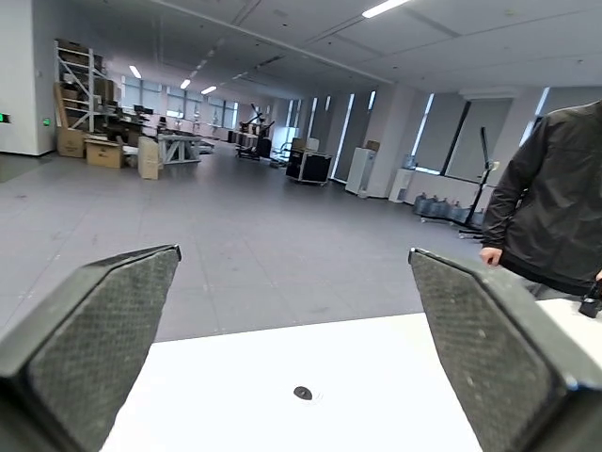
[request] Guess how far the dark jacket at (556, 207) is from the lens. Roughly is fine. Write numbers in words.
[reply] one hundred one centimetres
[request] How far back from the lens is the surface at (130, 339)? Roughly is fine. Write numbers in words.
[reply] eight centimetres
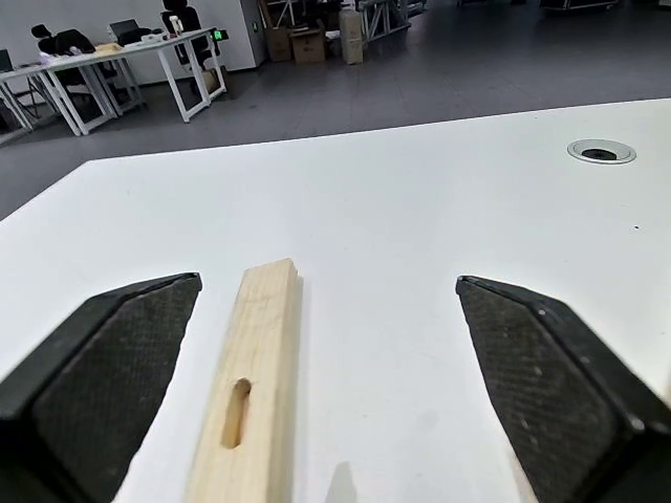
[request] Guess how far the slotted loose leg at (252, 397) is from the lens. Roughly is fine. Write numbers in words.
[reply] sixteen centimetres
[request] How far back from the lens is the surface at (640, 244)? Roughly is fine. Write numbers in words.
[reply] twenty-four centimetres
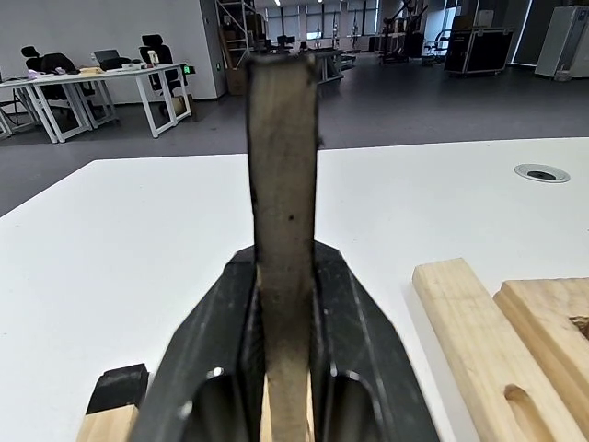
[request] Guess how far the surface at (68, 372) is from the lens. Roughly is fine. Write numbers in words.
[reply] nineteen centimetres
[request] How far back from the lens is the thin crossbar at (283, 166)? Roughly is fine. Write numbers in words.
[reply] six centimetres
